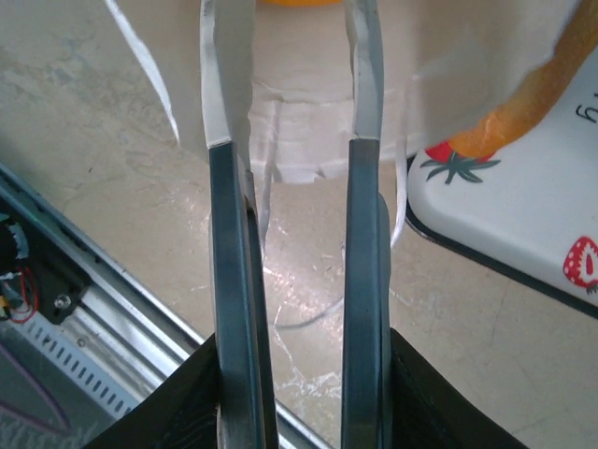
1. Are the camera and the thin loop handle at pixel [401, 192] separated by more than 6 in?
yes
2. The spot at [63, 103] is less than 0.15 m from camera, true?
no
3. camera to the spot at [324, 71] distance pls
27.6 cm
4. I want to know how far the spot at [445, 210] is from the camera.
29.0 cm
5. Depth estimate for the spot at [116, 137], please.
34.3 cm
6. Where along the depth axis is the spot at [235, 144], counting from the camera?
9.3 cm
